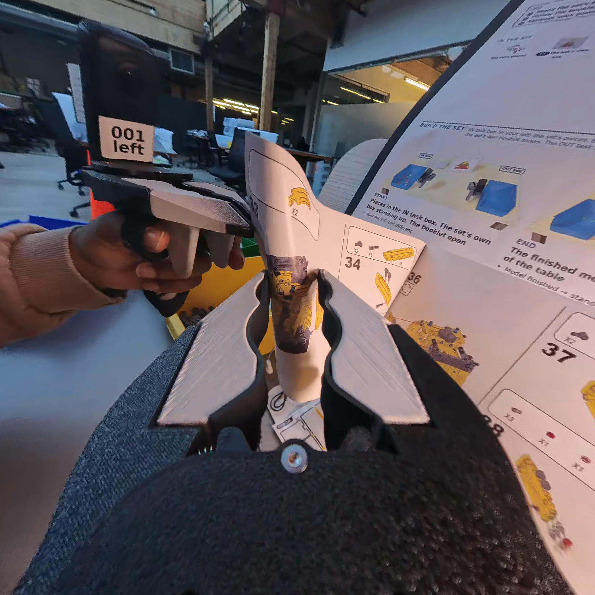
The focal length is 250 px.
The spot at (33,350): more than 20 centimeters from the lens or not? Yes.
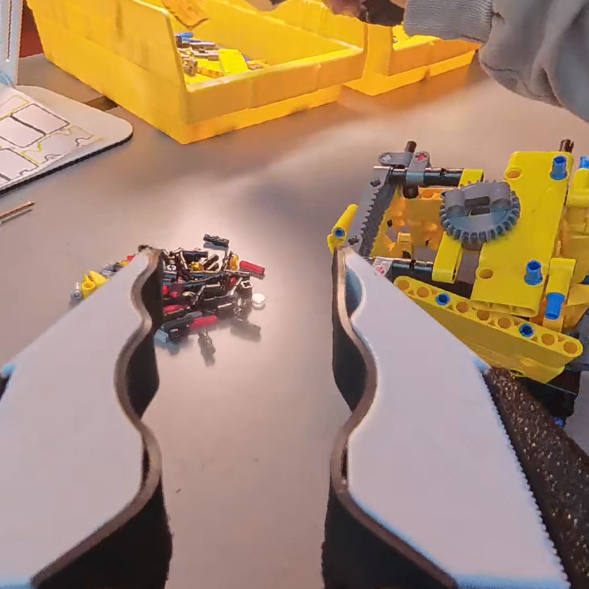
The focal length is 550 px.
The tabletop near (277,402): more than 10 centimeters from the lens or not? Yes.
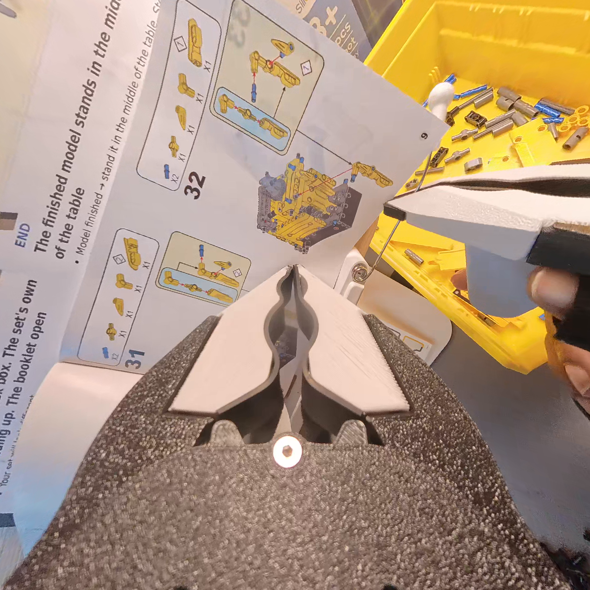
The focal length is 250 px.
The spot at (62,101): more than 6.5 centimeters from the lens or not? Yes.
